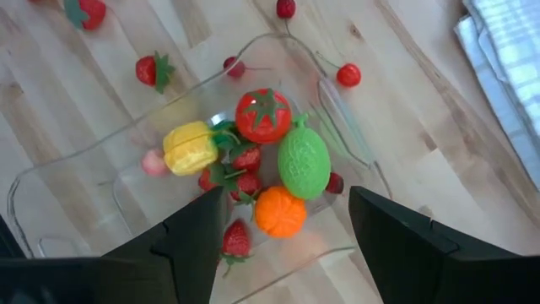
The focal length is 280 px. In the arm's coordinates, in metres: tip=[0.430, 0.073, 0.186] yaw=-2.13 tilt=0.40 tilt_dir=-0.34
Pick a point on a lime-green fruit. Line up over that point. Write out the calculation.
Lime-green fruit: pixel (304, 163)
Going straight down, the gripper lands at: (294, 175)
Error right in the picture: about 0.009 m
Error up in the picture: about 0.010 m
Picture right, in the arm's axes = (cos(yaw), sin(yaw)) = (cos(-2.13), sin(-2.13)) = (-0.531, -0.848)
Picture up, in the arm's axes = (-sin(yaw), cos(yaw)) = (0.848, -0.531)
Move = error right * picture right + error up * picture up = 0.009 * (-0.531, -0.848) + 0.010 * (0.848, -0.531) = (0.004, -0.013) m
Target = tip + move = (0.430, 0.073) + (0.004, -0.013) = (0.434, 0.060) m
Distance to move = sqrt(0.004^2 + (-0.013)^2) = 0.014 m
Already lined up (within 0.02 m)? 0.014 < 0.02, so yes
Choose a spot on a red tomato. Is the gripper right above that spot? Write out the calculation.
Red tomato: pixel (262, 116)
Going straight down, the gripper lands at: (294, 175)
Error right in the picture: about -0.028 m
Error up in the picture: about 0.053 m
Picture right, in the arm's axes = (cos(yaw), sin(yaw)) = (cos(-2.13), sin(-2.13)) = (-0.531, -0.848)
Picture up, in the arm's axes = (-sin(yaw), cos(yaw)) = (0.848, -0.531)
Move = error right * picture right + error up * picture up = -0.028 * (-0.531, -0.848) + 0.053 * (0.848, -0.531) = (0.060, -0.004) m
Target = tip + move = (0.430, 0.073) + (0.060, -0.004) = (0.490, 0.069) m
Distance to move = sqrt(0.060^2 + (-0.004)^2) = 0.060 m
Lined up (within 0.02 m)? 0.060 >= 0.02, so no
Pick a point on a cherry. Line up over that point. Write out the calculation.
Cherry: pixel (348, 74)
Going straight down, the gripper lands at: (294, 175)
Error right in the picture: about 0.055 m
Error up in the picture: about 0.101 m
Picture right, in the arm's axes = (cos(yaw), sin(yaw)) = (cos(-2.13), sin(-2.13)) = (-0.531, -0.848)
Picture up, in the arm's axes = (-sin(yaw), cos(yaw)) = (0.848, -0.531)
Move = error right * picture right + error up * picture up = 0.055 * (-0.531, -0.848) + 0.101 * (0.848, -0.531) = (0.056, -0.100) m
Target = tip + move = (0.430, 0.073) + (0.056, -0.100) = (0.486, -0.027) m
Distance to move = sqrt(0.056^2 + (-0.100)^2) = 0.115 m
Already lined up (within 0.02 m)? 0.115 >= 0.02, so no
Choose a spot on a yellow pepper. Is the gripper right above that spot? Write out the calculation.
Yellow pepper: pixel (191, 147)
Going straight down, the gripper lands at: (294, 175)
Error right in the picture: about -0.097 m
Error up in the picture: about 0.025 m
Picture right, in the arm's axes = (cos(yaw), sin(yaw)) = (cos(-2.13), sin(-2.13)) = (-0.531, -0.848)
Picture up, in the arm's axes = (-sin(yaw), cos(yaw)) = (0.848, -0.531)
Move = error right * picture right + error up * picture up = -0.097 * (-0.531, -0.848) + 0.025 * (0.848, -0.531) = (0.073, 0.069) m
Target = tip + move = (0.430, 0.073) + (0.073, 0.069) = (0.503, 0.142) m
Distance to move = sqrt(0.073^2 + 0.069^2) = 0.100 m
Lined up (within 0.02 m)? 0.100 >= 0.02, so no
